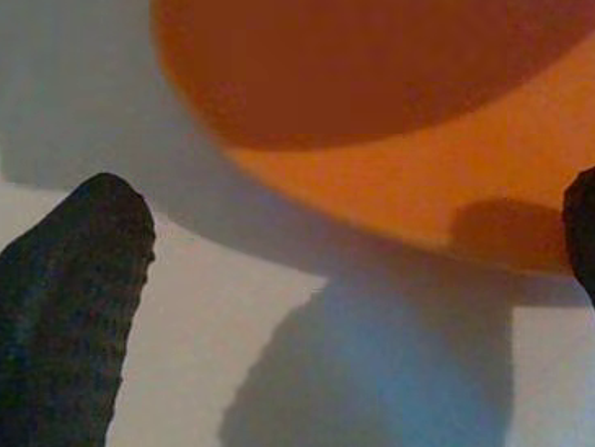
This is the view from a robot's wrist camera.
Say the depth of the spot at pixel (x=2, y=377). In centimeters, please. A rough figure will do. Tell me briefly. -> Somewhere near 6 cm.
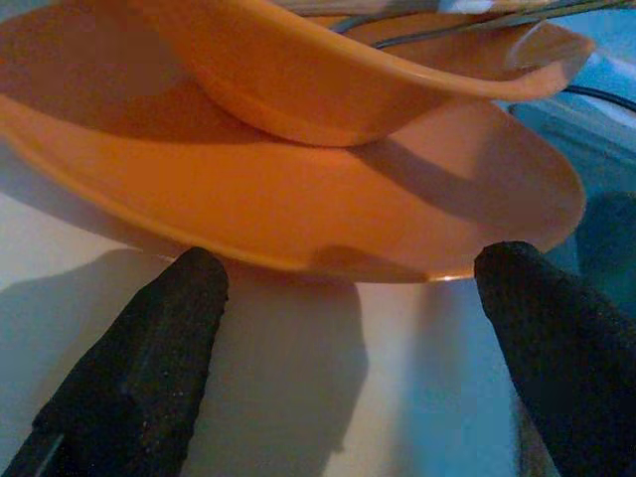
Say the depth of the spot at pixel (x=168, y=455). In centimeters, please. A rough figure will do. Tell me briefly. -> Somewhere near 7 cm.
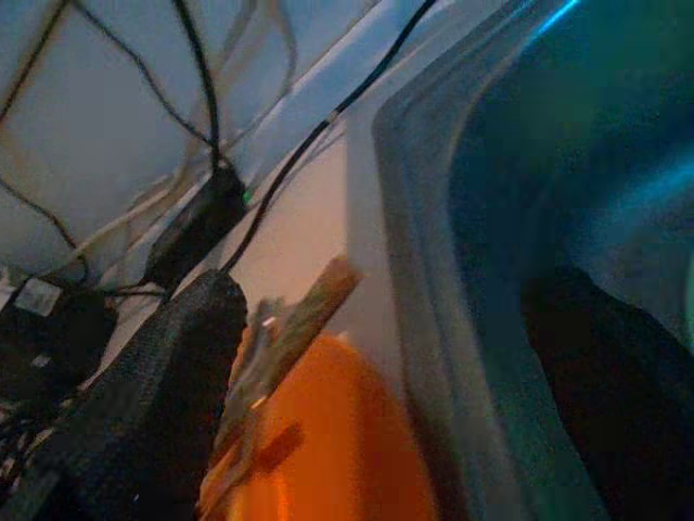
Say the depth of the spot at pixel (x=152, y=458). In centimeters, please. A rough figure will do. Tell me briefly. -> Somewhere near 6 cm.
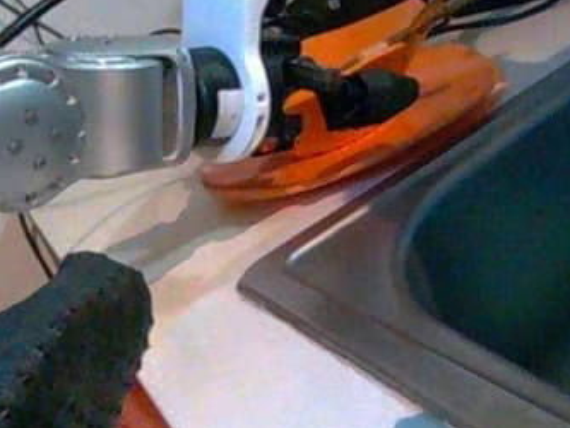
Say the depth of the spot at pixel (x=65, y=153). In centimeters, please. A rough figure will do. Tell me briefly. -> Somewhere near 29 cm.
